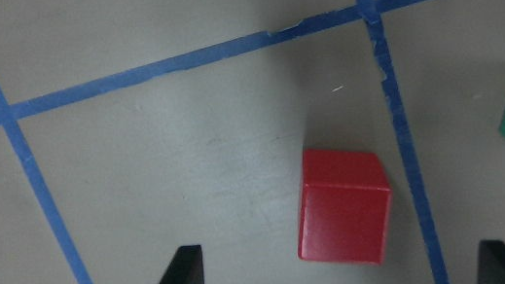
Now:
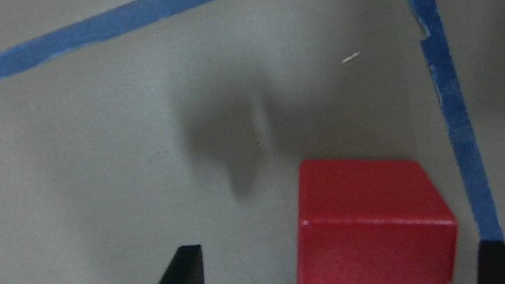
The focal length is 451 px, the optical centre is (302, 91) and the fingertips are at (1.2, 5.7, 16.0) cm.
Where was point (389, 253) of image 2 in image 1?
[352, 206]
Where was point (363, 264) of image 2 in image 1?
[336, 212]
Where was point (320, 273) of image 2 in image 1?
[311, 217]
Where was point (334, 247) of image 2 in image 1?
[320, 201]
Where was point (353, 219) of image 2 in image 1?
[333, 184]
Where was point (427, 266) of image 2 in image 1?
[373, 214]
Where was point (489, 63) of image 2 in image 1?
[423, 97]
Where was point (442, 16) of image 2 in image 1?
[394, 67]
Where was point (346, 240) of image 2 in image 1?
[328, 197]
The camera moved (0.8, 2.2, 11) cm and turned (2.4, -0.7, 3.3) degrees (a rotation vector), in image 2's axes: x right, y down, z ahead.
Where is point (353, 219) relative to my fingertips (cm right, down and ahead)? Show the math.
Match in image 1: (333, 184)
Lens distortion: small
With the camera's turn undone = (333, 184) rotated by (-2.4, 0.7, -3.3) degrees = (345, 202)
Parallax in y = 202 - 219 = -17 px
Pixels from centre = 202 - 91 = 111 px
Depth = (focal length * move down - pixels from centre * move ahead) / parallax = (451 * 2.2 - 111 * 11) / (-17) = (992.2 - 1221) / (-17) = -228.8 / (-17) = 13.5 cm
Right of the camera = (x - centre x) * depth / focal length = (353 - 302) * 13.5 / 451 = 1.5 cm
Down from the camera = (y - centre y) * depth / focal length = (219 - 91) * 13.5 / 451 = 3.8 cm
Offset = (right, down, depth) - fingertips = (1.5, 3.8, 13.5) - (1.2, 5.7, 16.0) = (0.3, -1.9, -2.5) cm
Is that point where the fingertips would close? no
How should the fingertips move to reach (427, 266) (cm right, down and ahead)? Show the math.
Match in image 1: (373, 214)
Lens distortion: small
With the camera's turn undone = (373, 214) rotated by (-2.4, 0.7, -3.3) degrees = (387, 230)
Parallax in x = 387 - 427 = -40 px
Pixels from centre = 387 - 302 = 85 px
Depth = (focal length * move right - pixels from centre * move ahead) / parallax = (451 * 0.8 - 85 * 11) / (-40) = (360.8 - 935) / (-40) = -574.2 / (-40) = 14.4 cm
Right of the camera = (x - centre x) * depth / focal length = (427 - 302) * 14.4 / 451 = 4.0 cm
Down from the camera = (y - centre y) * depth / focal length = (266 - 91) * 14.4 / 451 = 5.6 cm
Offset = (right, down, depth) - fingertips = (4.0, 5.6, 14.4) - (1.2, 5.7, 16.0) = (2.8, -0.1, -1.6) cm
Is that point where the fingertips would close? maybe
